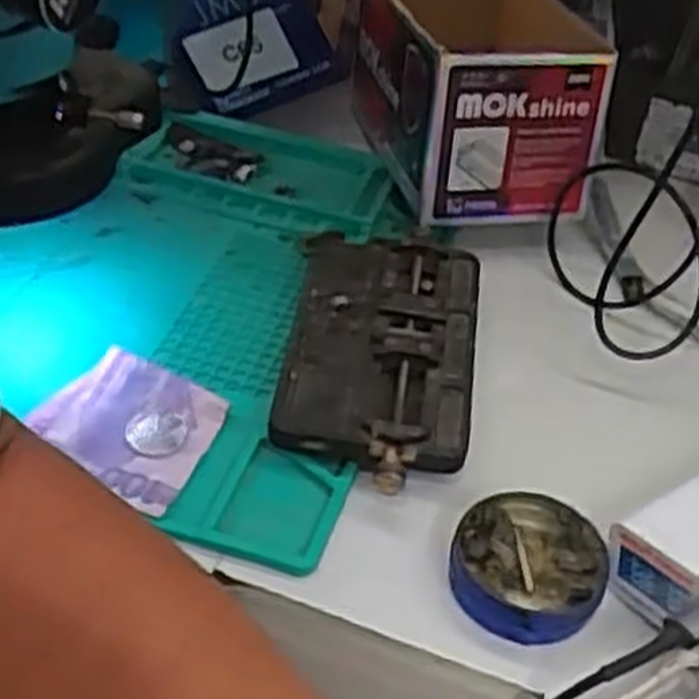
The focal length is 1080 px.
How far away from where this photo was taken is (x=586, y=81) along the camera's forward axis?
534 mm

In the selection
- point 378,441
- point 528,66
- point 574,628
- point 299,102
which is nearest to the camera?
point 574,628

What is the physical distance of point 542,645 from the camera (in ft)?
1.358

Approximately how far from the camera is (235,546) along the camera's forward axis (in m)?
0.433

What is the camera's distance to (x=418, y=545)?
45.1 centimetres

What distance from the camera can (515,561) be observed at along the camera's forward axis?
432 millimetres

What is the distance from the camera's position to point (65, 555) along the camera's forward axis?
1.068 ft

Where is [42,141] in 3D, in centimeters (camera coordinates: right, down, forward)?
(-12.0, -8.1, 42.7)

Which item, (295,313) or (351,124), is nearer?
(295,313)

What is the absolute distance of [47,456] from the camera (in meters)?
0.359

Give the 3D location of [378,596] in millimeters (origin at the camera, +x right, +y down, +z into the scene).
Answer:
(12, 98, 427)

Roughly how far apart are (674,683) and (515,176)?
277 mm

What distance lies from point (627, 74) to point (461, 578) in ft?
1.155

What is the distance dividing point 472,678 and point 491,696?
1.1 centimetres

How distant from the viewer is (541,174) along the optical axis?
0.561m

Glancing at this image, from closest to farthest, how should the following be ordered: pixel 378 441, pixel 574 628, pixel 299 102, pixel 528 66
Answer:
pixel 574 628, pixel 378 441, pixel 528 66, pixel 299 102

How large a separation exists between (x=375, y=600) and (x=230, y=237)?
9.43 inches

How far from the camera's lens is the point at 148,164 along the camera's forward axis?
61.6cm

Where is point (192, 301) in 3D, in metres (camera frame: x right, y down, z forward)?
(-0.077, -0.024, 0.537)

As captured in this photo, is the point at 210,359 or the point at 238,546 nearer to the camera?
the point at 238,546

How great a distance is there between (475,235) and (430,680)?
258 mm

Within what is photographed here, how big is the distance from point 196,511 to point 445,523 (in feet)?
0.343

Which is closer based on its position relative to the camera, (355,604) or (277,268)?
(355,604)
